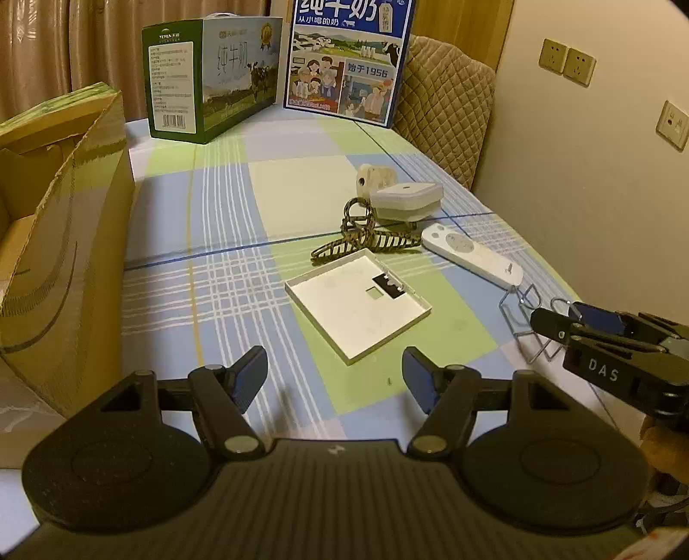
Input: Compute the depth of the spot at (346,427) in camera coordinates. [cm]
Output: 18.4 cm
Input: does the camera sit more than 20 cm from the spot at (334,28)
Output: yes
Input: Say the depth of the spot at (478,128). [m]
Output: 0.781 m
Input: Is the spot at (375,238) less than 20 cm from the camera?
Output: no
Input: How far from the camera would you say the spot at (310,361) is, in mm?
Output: 217 mm
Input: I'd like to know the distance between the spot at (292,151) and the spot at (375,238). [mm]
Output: 219 mm
